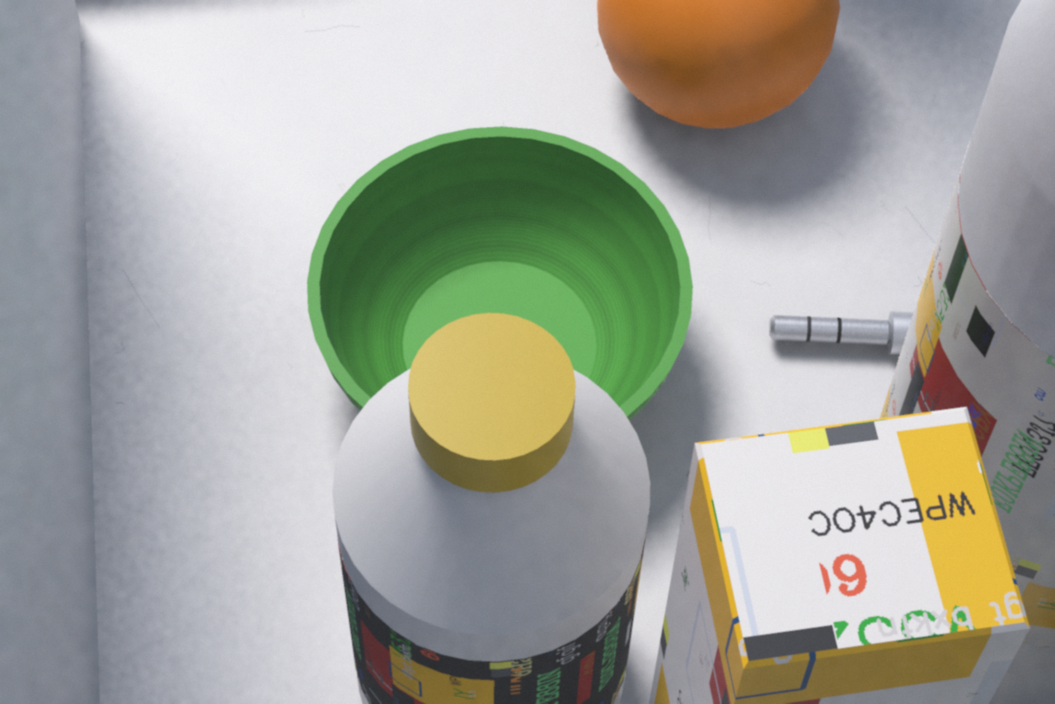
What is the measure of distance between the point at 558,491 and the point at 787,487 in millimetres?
77

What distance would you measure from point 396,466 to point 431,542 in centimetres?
1.6

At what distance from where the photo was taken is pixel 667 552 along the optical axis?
1.742 ft

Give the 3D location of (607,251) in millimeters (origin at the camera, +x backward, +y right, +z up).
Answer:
(-557, 20, 25)

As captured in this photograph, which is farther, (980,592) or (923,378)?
(923,378)

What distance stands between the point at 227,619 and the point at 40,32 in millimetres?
144

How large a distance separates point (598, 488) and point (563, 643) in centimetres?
3.4

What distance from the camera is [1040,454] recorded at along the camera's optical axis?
411 mm

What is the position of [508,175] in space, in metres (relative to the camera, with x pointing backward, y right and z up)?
(-0.559, -0.005, 0.044)

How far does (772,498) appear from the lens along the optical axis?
1.117 feet

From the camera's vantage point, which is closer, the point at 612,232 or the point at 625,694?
the point at 625,694

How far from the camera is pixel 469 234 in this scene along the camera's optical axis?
1.852 feet

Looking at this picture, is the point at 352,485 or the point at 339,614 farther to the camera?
the point at 339,614

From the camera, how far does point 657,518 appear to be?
21.07 inches

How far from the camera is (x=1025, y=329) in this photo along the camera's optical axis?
1.269 feet

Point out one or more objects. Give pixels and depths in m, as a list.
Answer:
- bottle (491, 525): 0.409 m

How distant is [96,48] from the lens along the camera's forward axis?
0.602 meters

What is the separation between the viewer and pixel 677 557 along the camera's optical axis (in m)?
0.380
